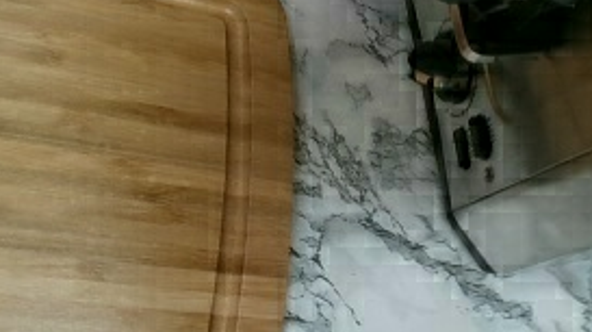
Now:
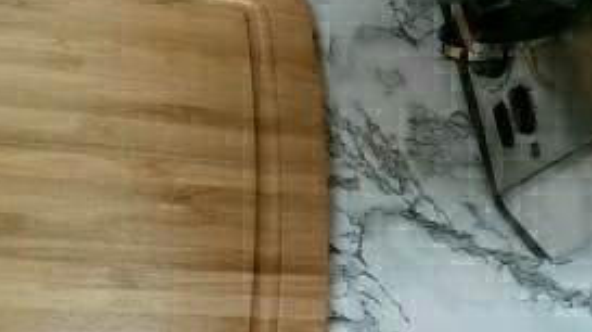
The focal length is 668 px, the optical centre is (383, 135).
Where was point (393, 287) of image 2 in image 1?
[347, 291]
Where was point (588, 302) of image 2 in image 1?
[526, 315]
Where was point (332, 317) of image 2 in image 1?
[288, 317]
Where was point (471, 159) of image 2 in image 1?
[428, 174]
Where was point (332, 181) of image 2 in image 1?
[297, 187]
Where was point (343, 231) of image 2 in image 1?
[303, 235]
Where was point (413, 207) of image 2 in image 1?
[371, 216]
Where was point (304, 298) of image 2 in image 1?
[264, 298]
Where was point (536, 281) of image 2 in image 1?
[480, 292]
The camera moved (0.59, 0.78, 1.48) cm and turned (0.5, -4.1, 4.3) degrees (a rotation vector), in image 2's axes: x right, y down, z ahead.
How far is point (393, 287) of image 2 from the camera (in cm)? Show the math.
Same point in image 1: (347, 291)
Lens distortion: small
Without the rotation = (347, 291) rotated by (-0.5, 4.1, -4.3) degrees = (407, 298)
Disparity in x = 407 - 393 = 14 px
Pixels from centre = 407 - 383 = 24 px
Depth = (focal length * move right - pixels from centre * move ahead) / disparity = (668 * 0.59 - 24 * 1.48) / 14 = (394.12 - 35.52) / 14 = 358.6 / 14 = 25.6 cm
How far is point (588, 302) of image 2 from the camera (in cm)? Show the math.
Same point in image 1: (526, 315)
Lens distortion: small
Without the rotation = (526, 315) rotated by (-0.5, 4.1, -4.3) degrees = (591, 311)
Disparity in y = 311 - 302 = 9 px, too small to triangulate
Depth by eye ~ 27.4 cm
